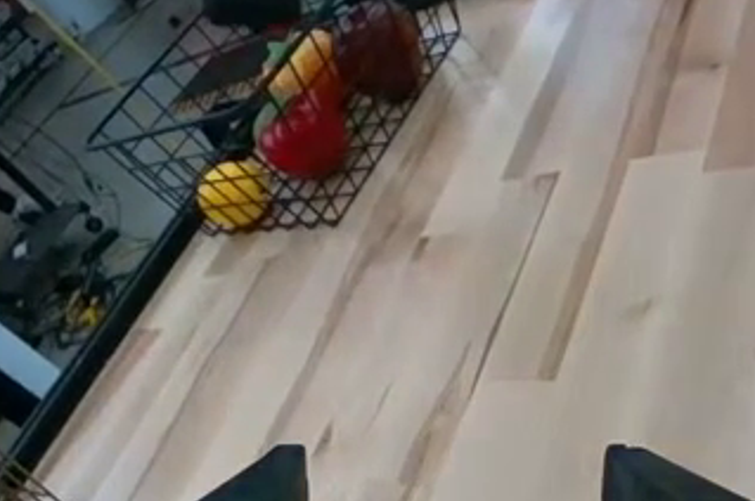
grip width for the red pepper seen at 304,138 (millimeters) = 71
